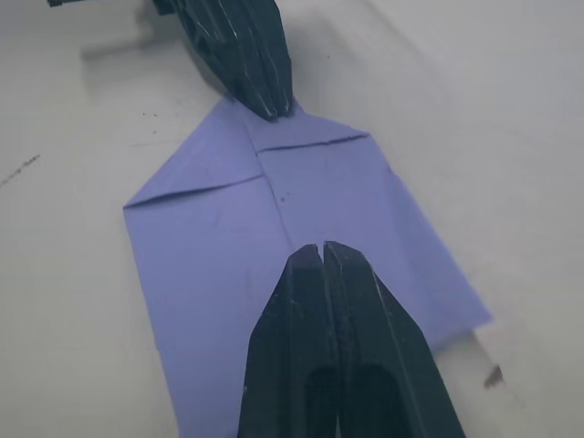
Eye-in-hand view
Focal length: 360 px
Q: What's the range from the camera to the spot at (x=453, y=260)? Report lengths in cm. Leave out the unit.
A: 11.0
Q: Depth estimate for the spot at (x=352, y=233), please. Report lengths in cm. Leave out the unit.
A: 11.4
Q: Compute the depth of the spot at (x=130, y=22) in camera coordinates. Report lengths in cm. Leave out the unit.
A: 17.2
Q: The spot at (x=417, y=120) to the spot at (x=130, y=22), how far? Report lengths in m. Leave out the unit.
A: 0.144
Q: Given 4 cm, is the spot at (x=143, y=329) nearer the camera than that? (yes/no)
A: No.
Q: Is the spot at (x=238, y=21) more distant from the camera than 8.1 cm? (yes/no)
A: Yes.
